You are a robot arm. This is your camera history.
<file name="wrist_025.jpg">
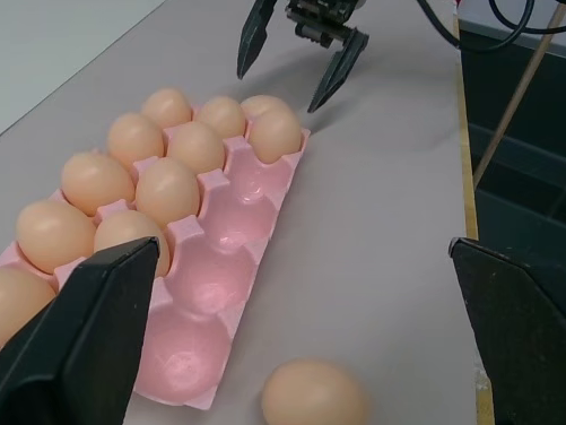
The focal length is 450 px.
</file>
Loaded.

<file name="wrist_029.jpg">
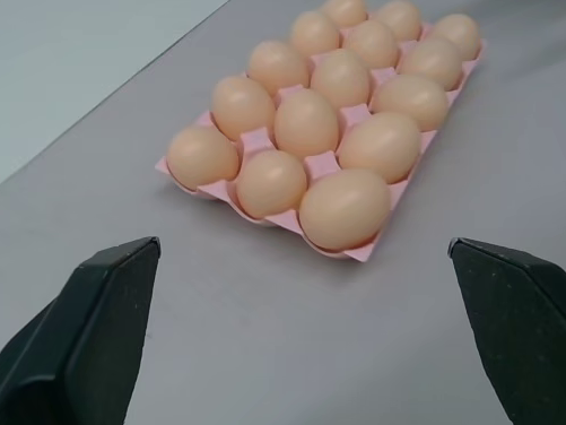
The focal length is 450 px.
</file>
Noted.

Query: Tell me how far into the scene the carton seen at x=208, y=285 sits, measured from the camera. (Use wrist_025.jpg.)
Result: 0.247 meters
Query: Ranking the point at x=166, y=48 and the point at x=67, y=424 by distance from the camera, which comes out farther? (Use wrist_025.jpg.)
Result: the point at x=166, y=48
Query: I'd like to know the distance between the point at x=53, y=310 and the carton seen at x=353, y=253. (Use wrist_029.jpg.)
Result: 0.174 meters
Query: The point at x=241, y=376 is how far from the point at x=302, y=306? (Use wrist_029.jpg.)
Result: 0.047 meters
